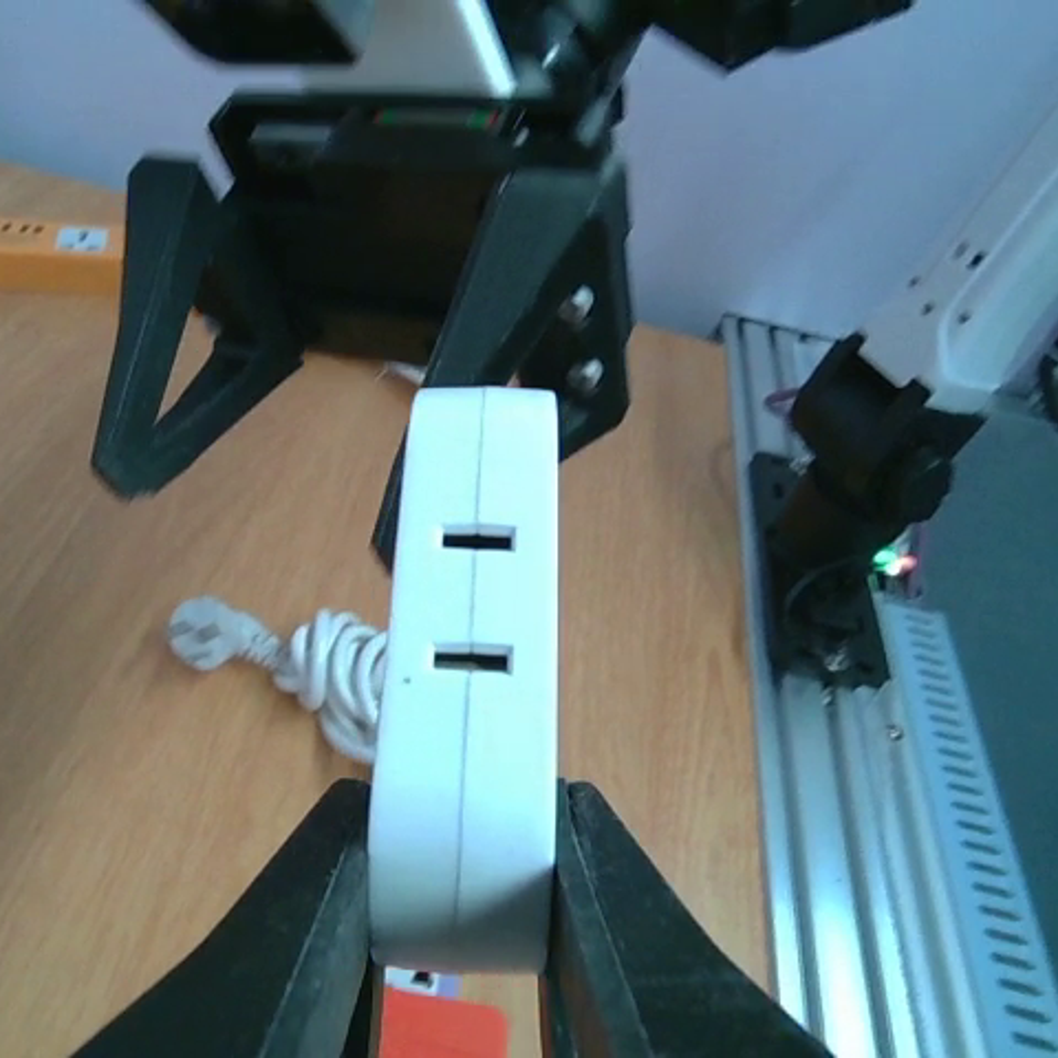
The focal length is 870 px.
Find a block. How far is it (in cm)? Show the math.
Location: (463, 640)
Edges: (459, 969), (467, 388)
Apparent size = √((467 − 459)² + (969 − 388)²) = 581 px
Actual size ≈ 5.7 cm
Depth = focal length × actual size / apparent size = 870 × 5.7 / 581 = 8.5 cm
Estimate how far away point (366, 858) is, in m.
0.079
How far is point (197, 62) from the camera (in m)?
0.711
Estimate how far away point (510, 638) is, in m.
0.081
